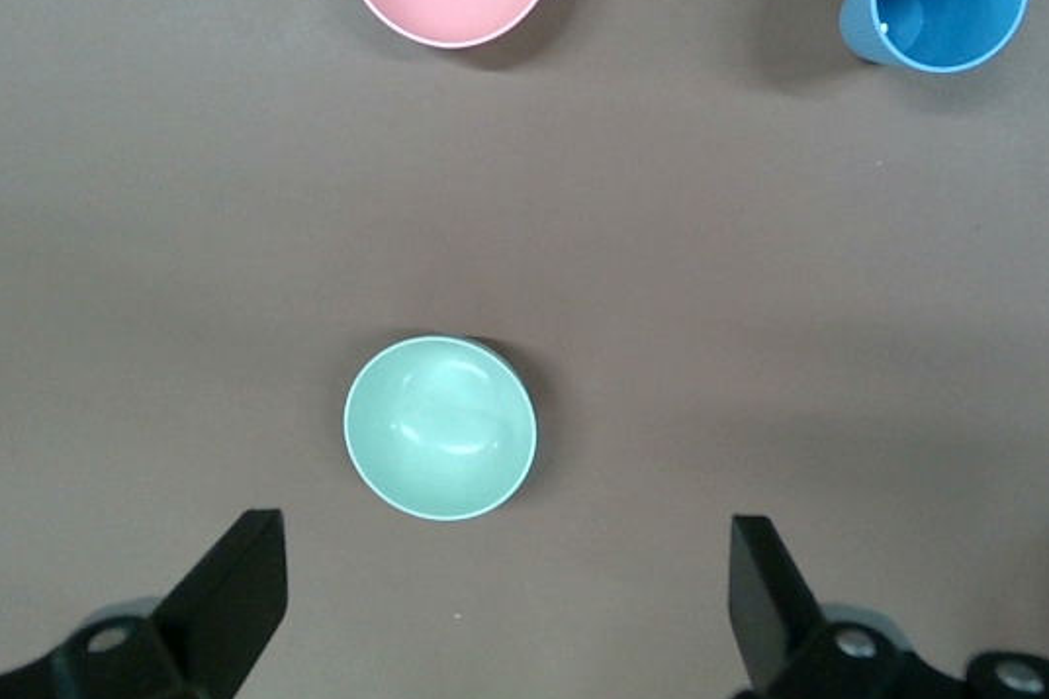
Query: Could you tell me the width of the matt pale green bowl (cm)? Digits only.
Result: 13.5
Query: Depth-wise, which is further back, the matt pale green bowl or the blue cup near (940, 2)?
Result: matt pale green bowl
